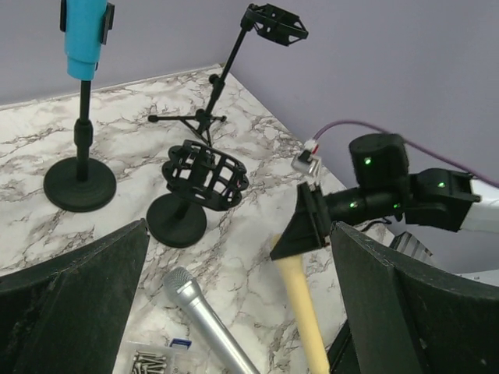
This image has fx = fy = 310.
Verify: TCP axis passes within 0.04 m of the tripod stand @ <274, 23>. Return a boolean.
false
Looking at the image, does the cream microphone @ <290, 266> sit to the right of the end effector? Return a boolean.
true
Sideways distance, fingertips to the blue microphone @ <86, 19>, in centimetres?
Estimate: 14.7 cm to the left.
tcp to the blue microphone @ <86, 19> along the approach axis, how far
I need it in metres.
The blue microphone @ <86, 19>: 0.220 m.
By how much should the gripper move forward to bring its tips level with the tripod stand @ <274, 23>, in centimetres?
The tripod stand @ <274, 23> is 36.6 cm ahead.
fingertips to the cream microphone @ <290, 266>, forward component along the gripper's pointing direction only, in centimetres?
12.5 cm in the pointing direction.
